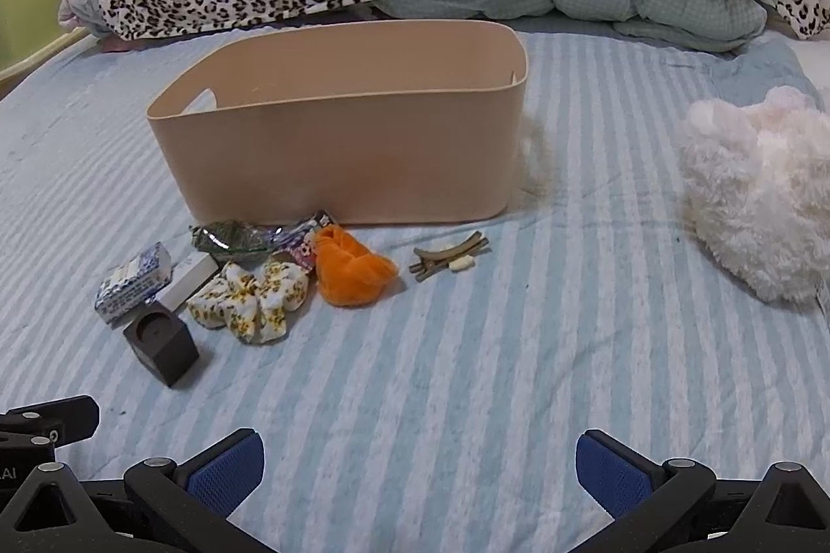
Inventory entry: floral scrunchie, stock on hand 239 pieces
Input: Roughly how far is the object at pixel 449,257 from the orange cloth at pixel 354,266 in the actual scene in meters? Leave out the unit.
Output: 0.069
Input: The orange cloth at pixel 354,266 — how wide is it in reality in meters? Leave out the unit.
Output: 0.058
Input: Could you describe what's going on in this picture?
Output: A beige plastic bin stands on a blue-and-white striped cloth, with a cluster of small things in front of it, including a floral scrunchie, an orange plush-looking item, a dark block and a few small packets. A fluffy white object sits off to the right. Two black gripper jaws with blue pads reach in from the bottom edge.
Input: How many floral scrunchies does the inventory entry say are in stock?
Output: 239 pieces
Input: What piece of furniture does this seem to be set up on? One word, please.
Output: Bed
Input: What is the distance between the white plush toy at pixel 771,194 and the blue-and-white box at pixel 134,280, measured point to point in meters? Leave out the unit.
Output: 0.459
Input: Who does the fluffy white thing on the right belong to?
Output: The photo can't tell me that.
